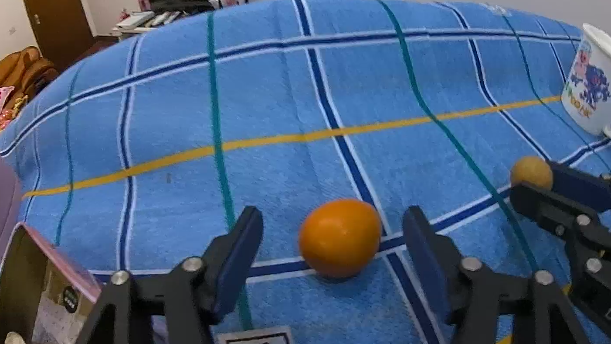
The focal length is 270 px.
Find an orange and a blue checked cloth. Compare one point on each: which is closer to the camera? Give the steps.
Orange: pixel (339, 237), depth ≈ 10.9 cm
Blue checked cloth: pixel (295, 89), depth ≈ 19.0 cm
Compare the depths: 10.9 < 19.0
Closer: orange
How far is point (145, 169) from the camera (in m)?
0.152
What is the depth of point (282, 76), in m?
0.190
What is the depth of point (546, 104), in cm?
21.9
